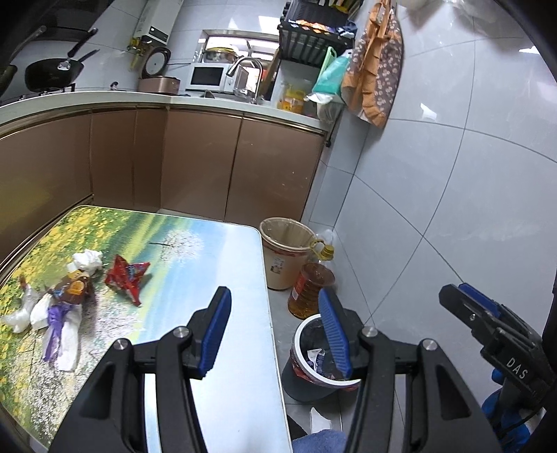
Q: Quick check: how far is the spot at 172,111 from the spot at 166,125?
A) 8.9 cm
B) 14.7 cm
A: A)
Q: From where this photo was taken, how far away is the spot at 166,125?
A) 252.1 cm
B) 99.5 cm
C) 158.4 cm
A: B)
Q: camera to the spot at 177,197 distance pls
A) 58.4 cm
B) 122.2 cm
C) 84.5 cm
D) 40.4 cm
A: B)
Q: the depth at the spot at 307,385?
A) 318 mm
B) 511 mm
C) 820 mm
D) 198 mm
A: B)
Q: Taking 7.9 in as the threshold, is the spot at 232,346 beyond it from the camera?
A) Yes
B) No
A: A)
